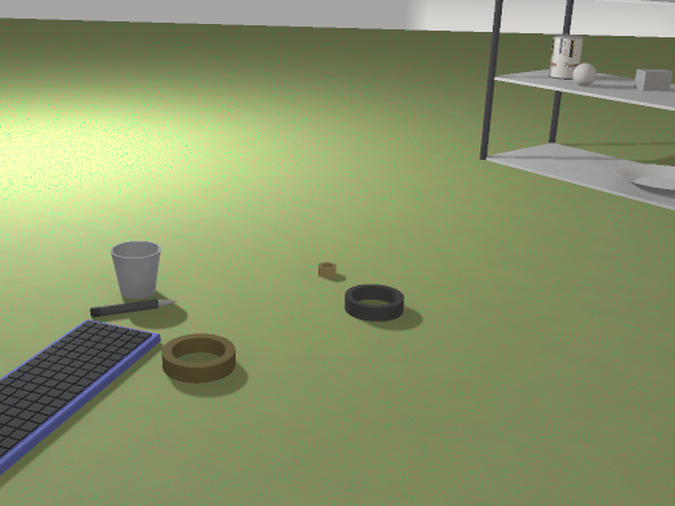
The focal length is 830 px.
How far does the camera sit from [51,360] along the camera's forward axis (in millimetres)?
1122

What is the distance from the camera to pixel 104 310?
1290 millimetres

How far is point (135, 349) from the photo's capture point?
46.02 inches

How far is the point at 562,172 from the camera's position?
7.219ft

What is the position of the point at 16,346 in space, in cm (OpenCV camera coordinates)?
(-47.0, 13.8, 118.9)

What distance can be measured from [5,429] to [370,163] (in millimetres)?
1454

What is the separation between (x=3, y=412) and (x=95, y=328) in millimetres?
246

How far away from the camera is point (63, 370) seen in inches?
43.17

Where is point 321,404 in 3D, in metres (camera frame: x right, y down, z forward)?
(-0.021, 0.196, 1.083)

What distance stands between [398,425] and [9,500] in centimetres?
46.3

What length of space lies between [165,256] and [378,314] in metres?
0.463

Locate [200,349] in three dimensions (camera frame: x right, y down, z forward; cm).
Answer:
(-19.9, 14.0, 119.8)

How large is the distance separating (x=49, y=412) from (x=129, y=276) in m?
0.377

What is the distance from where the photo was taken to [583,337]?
130.3 cm

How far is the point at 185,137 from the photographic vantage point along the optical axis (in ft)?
8.105

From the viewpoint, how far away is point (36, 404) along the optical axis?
3.333ft

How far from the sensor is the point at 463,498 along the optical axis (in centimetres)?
91.5
